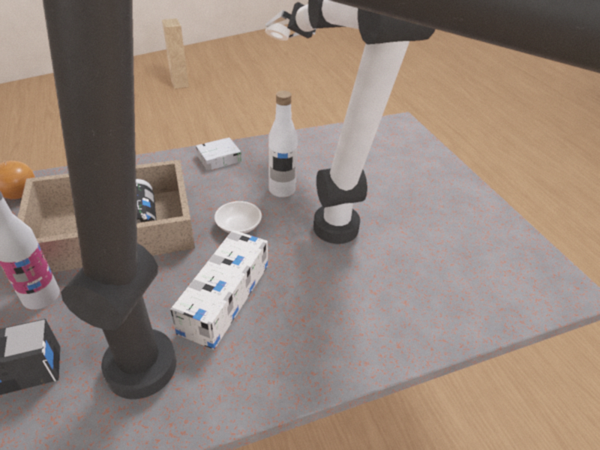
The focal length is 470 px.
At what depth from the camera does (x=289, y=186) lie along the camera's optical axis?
1024 millimetres

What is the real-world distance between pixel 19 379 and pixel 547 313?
85.1 cm

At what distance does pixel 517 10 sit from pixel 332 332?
60.4 centimetres

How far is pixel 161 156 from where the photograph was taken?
1137 mm

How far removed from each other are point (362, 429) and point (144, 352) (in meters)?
0.977

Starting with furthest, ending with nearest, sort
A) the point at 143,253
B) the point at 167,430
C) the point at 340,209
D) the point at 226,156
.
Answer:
the point at 226,156 > the point at 340,209 > the point at 167,430 > the point at 143,253

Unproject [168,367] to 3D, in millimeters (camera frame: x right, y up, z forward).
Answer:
(-192, -208, 679)

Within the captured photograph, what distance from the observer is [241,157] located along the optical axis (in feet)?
3.687

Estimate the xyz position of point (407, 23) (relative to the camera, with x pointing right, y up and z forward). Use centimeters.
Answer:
(12.9, 24.1, 55.7)

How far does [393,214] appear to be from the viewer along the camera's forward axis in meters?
1.006

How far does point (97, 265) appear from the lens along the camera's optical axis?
0.509m

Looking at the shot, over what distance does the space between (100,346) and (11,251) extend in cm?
19.6

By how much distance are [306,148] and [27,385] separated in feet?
2.580

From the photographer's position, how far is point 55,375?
681mm

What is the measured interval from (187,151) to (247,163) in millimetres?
162

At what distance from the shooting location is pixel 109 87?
364 millimetres

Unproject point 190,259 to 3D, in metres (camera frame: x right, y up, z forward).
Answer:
(-0.207, -0.066, 0.884)

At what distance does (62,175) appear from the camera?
940 mm

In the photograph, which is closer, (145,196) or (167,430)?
(167,430)

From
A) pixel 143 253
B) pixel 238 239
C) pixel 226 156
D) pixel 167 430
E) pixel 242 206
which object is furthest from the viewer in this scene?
pixel 226 156

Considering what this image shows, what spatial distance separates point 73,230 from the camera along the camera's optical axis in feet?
3.039

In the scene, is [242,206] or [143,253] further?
[242,206]
